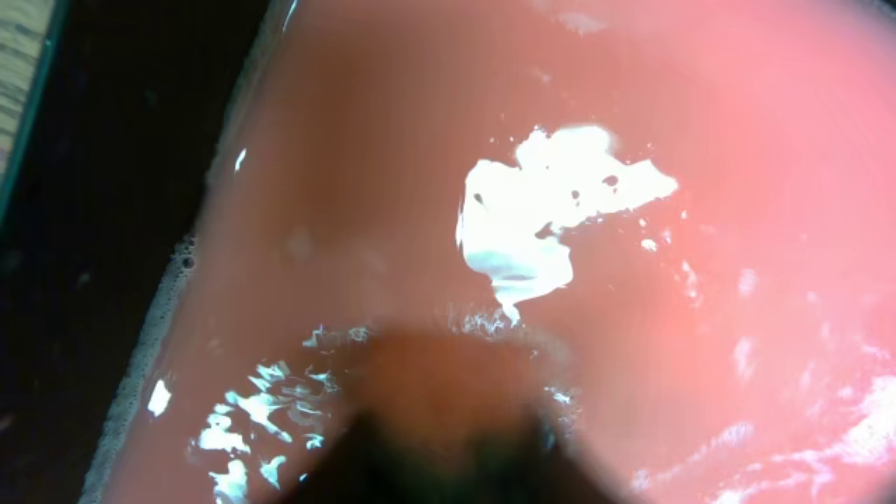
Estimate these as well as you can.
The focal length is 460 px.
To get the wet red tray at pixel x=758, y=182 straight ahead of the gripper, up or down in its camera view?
Up.
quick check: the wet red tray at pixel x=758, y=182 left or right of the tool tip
Right.
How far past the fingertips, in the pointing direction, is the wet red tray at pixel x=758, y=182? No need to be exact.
25 mm.
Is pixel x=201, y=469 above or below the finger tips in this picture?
Below.
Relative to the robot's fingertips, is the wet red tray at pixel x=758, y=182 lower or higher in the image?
Higher.
